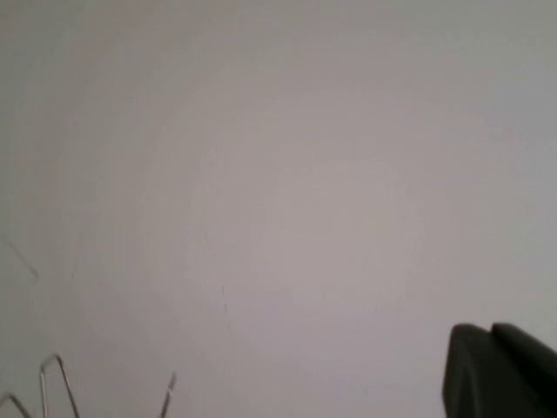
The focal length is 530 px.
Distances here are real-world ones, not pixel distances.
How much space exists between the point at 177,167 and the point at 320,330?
178 millimetres

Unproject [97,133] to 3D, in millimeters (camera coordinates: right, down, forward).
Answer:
(-148, -72, 438)

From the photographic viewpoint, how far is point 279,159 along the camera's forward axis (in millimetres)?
432

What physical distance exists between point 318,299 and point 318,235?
52mm

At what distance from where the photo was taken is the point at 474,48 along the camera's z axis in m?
0.42

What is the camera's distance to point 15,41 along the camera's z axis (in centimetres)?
44.1

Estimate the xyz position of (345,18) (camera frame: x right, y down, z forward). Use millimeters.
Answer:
(54, -161, 425)

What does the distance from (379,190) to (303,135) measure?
0.08 meters

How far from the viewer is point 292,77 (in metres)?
0.43

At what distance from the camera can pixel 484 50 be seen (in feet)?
1.38

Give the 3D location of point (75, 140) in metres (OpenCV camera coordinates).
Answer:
(-0.166, -0.066, 0.439)

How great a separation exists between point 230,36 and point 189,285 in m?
0.21

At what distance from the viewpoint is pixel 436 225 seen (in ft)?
1.40

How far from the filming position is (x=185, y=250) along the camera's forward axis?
0.44m

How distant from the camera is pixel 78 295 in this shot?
44.3 cm

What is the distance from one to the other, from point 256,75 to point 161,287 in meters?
0.19

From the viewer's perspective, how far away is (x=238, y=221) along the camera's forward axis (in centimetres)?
43.5

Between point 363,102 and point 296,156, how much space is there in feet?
0.23
